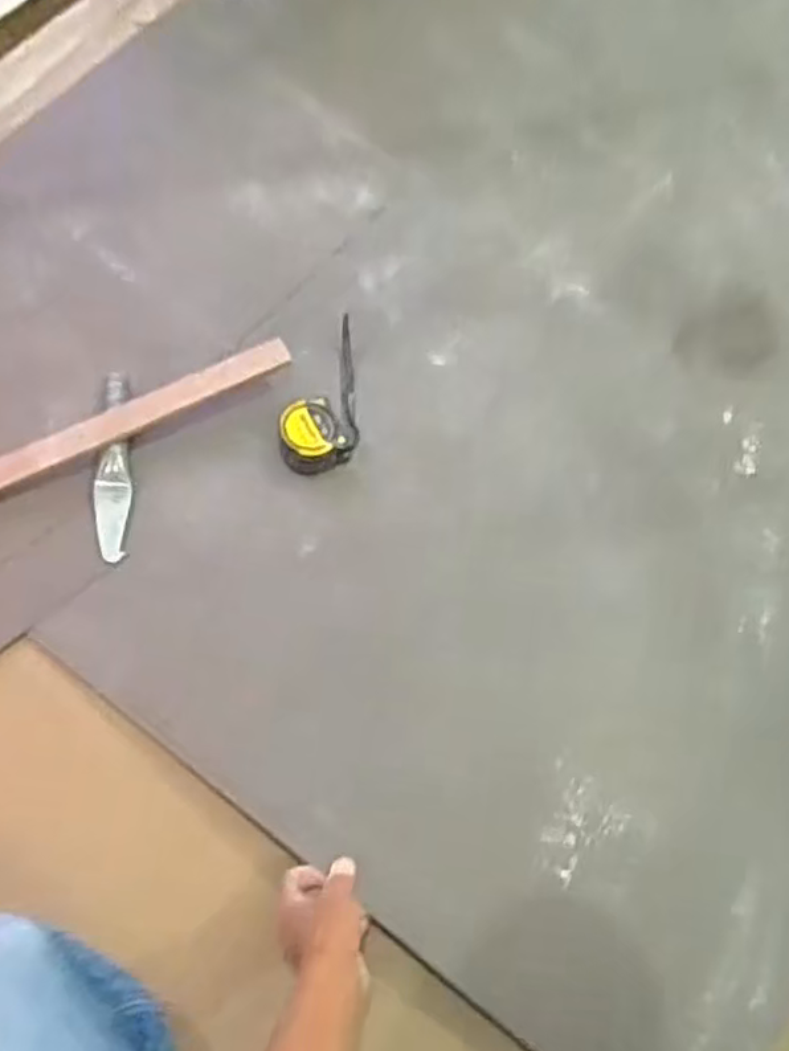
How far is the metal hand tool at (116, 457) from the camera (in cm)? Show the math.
Opposite edges: (112, 374), (112, 565)
Real size across the view ≈ 19.6 cm
Apparent size = 565 - 374 = 191 px
Focal length ≈ 840 px
Depth = focal length · real size / apparent size = 840 · 19.6 / 191 = 86.2 cm
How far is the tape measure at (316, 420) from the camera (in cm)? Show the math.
Opposite edges: (343, 315), (352, 455)
Real size across the view ≈ 14.9 cm
Apparent size = √((352 - 343)² + (455 - 315)²) = 140 px
Depth = focal length · real size / apparent size = 840 · 14.9 / 140 = 89.4 cm
